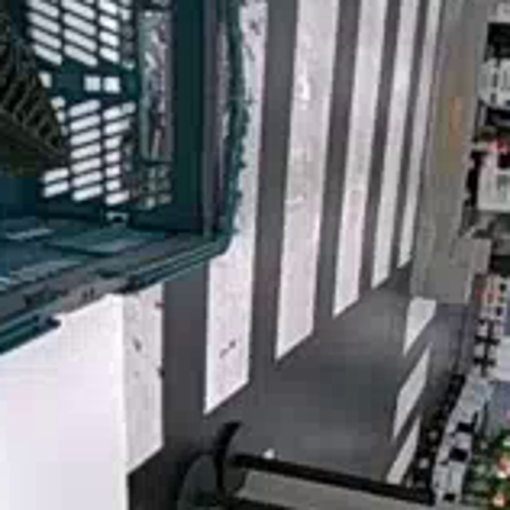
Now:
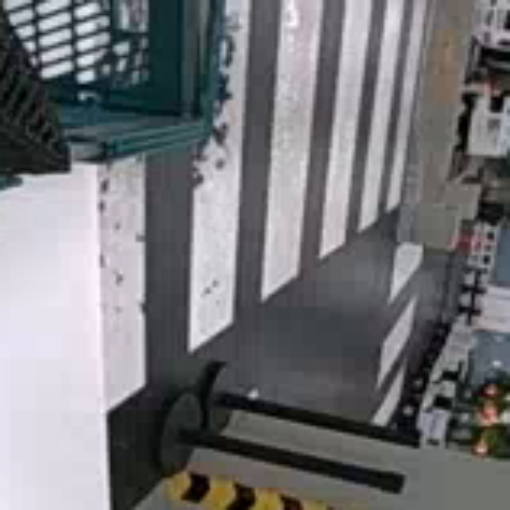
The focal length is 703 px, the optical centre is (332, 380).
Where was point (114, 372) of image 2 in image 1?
[134, 435]
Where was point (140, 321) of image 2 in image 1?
[158, 385]
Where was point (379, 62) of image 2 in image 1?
[388, 119]
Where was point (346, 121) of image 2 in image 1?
[357, 183]
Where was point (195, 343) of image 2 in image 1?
[211, 404]
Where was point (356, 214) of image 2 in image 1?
[369, 270]
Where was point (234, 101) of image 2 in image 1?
[248, 169]
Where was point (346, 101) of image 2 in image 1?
[357, 165]
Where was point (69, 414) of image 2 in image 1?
[92, 500]
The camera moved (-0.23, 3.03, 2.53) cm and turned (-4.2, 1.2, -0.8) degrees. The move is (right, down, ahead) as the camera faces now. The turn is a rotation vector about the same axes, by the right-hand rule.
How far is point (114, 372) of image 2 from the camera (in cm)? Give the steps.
Match in image 1: (134, 435)
Lens distortion: small
Without the rotation = (134, 435) rotated by (4.2, -1.2, 0.8) degrees = (118, 381)
Parallax in y = 381 - 372 = 9 px, too small to triangulate
Estimated depth: about 216.5 cm
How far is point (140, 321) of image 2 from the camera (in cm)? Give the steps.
Match in image 1: (158, 385)
Lens distortion: small
Without the rotation = (158, 385) rotated by (4.2, -1.2, 0.8) degrees = (142, 331)
Parallax in y = 331 - 321 = 10 px
Pixels from centre = 331 - 380 = -49 px
Depth = (focal length * move down - pixels from centre * move ahead) / parallax = (703 * 3.03 - (-49) * 2.53) / 10 = (2130.09 - (-123.97)) / 10 = 2254.06 / 10 = 225.4 cm
